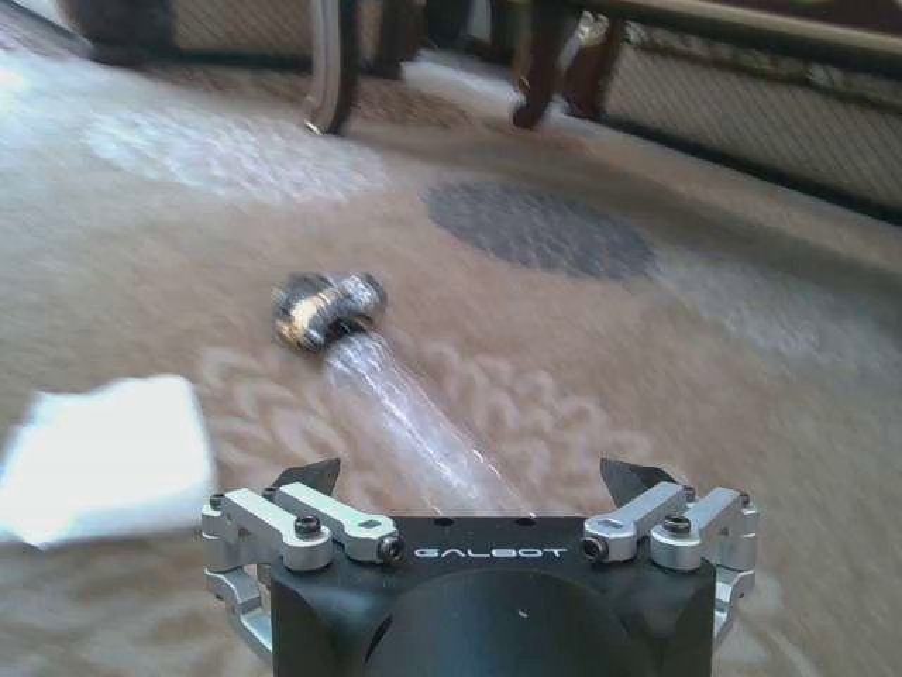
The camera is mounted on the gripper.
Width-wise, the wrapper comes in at 9.4 cm.
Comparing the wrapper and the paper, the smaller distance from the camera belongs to the paper.
